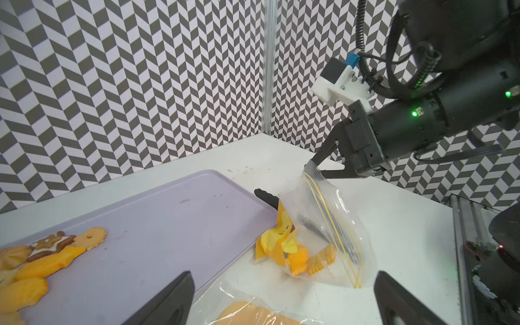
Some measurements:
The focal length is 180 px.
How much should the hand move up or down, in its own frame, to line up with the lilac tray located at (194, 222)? down: 153 mm
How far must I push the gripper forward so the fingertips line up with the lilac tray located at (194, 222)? 211 mm
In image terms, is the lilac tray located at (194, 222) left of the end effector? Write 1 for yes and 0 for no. 1
